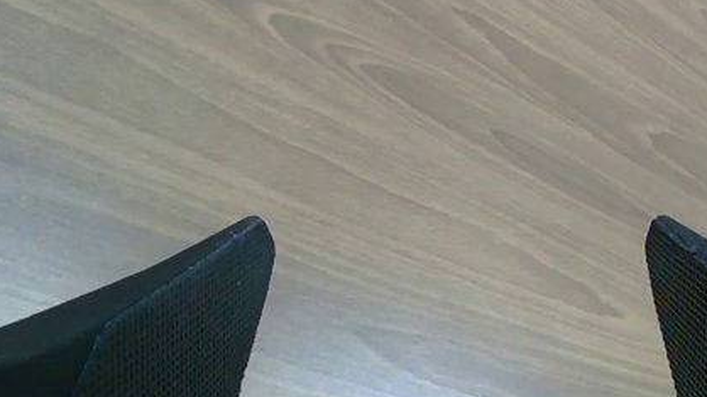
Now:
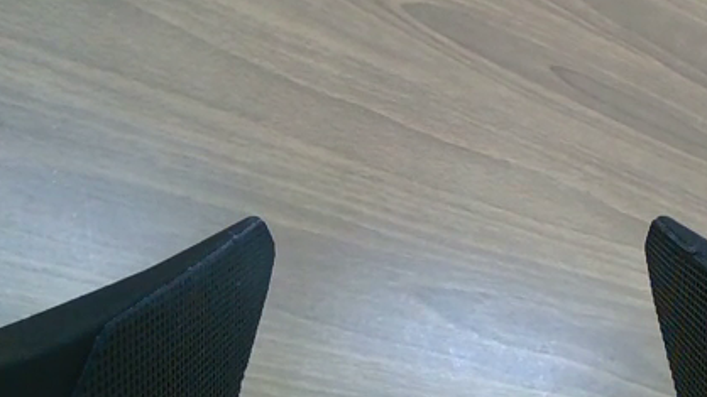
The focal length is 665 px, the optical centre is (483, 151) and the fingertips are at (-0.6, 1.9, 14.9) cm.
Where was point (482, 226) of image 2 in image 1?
[422, 272]
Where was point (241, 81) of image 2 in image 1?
[207, 124]
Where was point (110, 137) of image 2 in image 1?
[80, 168]
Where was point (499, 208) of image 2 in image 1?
[439, 257]
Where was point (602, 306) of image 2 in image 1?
[528, 354]
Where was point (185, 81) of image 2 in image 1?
[155, 121]
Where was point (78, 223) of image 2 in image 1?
[42, 247]
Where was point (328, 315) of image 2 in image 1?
[274, 348]
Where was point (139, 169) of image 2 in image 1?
[104, 200]
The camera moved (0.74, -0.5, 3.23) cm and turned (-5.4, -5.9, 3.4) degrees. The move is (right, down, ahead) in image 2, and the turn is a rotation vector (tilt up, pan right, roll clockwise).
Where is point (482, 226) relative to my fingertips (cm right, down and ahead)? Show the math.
Same point in image 1: (422, 272)
Lens distortion: small, but the shift is too small to rely on once the turn is undone
Depth by eye: about 33.9 cm
Right of the camera = (x - centre x) * depth / focal length = (482 - 483) * 33.9 / 665 = -0.1 cm
Down from the camera = (y - centre y) * depth / focal length = (226 - 151) * 33.9 / 665 = 3.8 cm
From the fingertips = (right, down, depth) - fingertips = (-0.1, 3.8, 33.9) - (-0.6, 1.9, 14.9) = (0.5, 1.9, 19.0) cm
Between the fingers? no
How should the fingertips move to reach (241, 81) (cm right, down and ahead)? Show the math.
Same point in image 1: (207, 124)
Lens distortion: small
Corrected for the turn = (207, 124) rotated by (5.4, 5.9, -3.4) degrees = (280, 77)
Shift in x = 280 - 241 = 39 px
Pixels from centre = 280 - 483 = -203 px
Depth = (focal length * move right - pixels from centre * move ahead) / shift = (665 * 0.74 - (-203) * 3.23) / 39 = (492.1 - (-655.69)) / 39 = 1147.79 / 39 = 29.4 cm
Right of the camera = (x - centre x) * depth / focal length = (241 - 483) * 29.4 / 665 = -10.7 cm
Down from the camera = (y - centre y) * depth / focal length = (81 - 151) * 29.4 / 665 = -3.1 cm
From the fingertips = (right, down, depth) - fingertips = (-10.7, -3.1, 29.4) - (-0.6, 1.9, 14.9) = (-10.1, -5.0, 14.5) cm
Between the fingers? no
